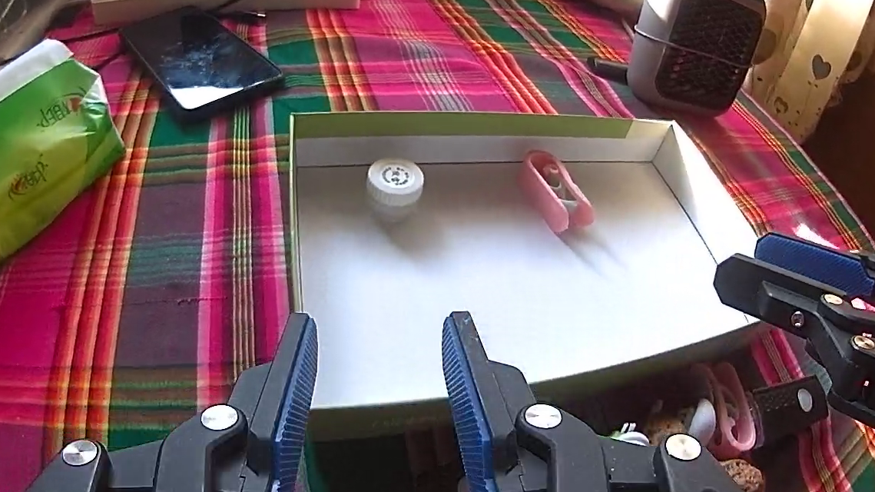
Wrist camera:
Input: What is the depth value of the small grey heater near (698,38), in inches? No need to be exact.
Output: It's 11 in away.
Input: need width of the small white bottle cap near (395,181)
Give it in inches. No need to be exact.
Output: About 1 in, judging by the image.
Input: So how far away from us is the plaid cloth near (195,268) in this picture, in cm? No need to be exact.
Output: Looks like 20 cm.
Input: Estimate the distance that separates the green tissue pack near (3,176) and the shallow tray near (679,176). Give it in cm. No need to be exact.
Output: They're about 39 cm apart.
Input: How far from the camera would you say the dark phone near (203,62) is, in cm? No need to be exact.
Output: That's 30 cm.
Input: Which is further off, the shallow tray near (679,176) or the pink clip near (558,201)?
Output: The shallow tray is deeper.
